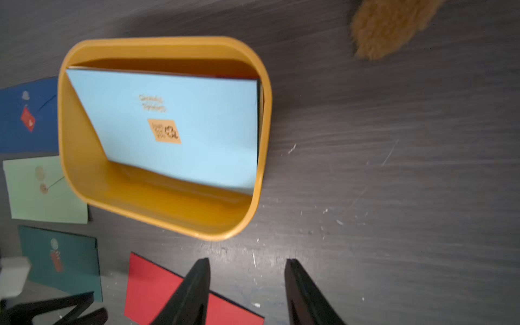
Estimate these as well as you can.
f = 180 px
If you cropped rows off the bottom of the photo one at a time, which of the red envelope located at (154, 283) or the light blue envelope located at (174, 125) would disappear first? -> The red envelope
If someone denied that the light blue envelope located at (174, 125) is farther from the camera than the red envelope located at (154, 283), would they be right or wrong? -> Right
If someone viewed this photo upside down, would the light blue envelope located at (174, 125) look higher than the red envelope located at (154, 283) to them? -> No
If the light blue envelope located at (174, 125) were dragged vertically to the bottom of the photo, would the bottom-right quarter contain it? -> No
